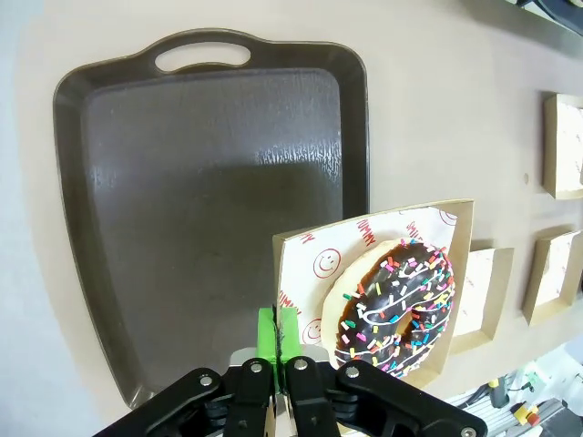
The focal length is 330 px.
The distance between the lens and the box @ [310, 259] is 15.3 cm.
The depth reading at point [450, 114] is 32.7 cm.
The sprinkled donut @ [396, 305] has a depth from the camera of 15.3 cm.
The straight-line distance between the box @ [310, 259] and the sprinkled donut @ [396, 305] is 4.9 cm.
